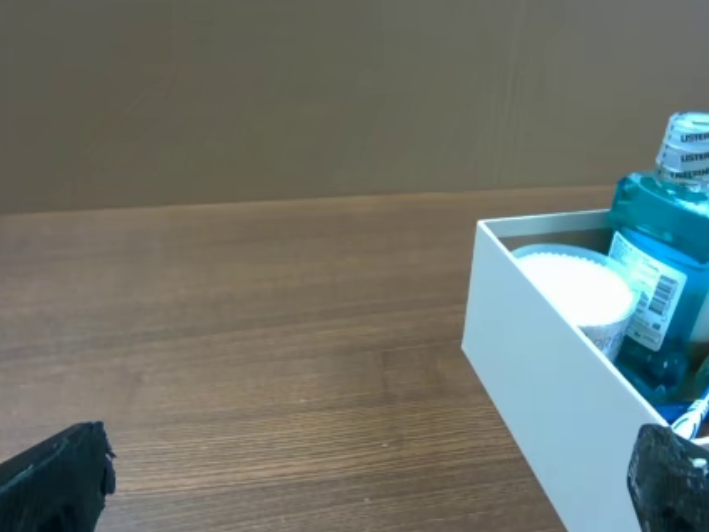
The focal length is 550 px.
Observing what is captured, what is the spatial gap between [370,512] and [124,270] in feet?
1.048

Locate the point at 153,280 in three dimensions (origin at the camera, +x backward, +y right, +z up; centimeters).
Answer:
(-47.0, -17.3, -1.2)

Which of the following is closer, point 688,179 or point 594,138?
point 688,179

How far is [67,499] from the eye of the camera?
85mm

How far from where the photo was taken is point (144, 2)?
0.499m

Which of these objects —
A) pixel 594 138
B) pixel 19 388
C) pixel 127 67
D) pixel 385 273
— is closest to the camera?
pixel 19 388

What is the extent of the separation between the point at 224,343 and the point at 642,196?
0.292 m

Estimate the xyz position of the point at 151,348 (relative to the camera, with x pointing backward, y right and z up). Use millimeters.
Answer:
(-390, -144, -59)

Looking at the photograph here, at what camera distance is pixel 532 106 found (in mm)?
600

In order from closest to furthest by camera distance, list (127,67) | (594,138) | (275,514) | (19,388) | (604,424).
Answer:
1. (604,424)
2. (275,514)
3. (19,388)
4. (127,67)
5. (594,138)

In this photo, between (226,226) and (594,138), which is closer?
(226,226)

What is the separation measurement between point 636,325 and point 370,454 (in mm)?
179

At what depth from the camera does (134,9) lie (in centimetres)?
50.0

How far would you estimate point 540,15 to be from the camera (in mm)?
551

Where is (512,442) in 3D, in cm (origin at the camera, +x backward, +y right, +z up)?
(-31.6, 9.3, -10.4)

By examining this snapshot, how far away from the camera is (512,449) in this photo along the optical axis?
1.022ft

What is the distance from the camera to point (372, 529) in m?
0.270

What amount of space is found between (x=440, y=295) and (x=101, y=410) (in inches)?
10.31

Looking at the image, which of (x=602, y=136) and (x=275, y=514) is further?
(x=602, y=136)

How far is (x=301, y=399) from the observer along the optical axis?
13.66 inches

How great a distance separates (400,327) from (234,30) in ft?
1.079

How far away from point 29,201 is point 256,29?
300mm

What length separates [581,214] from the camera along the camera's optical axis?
1.151 feet
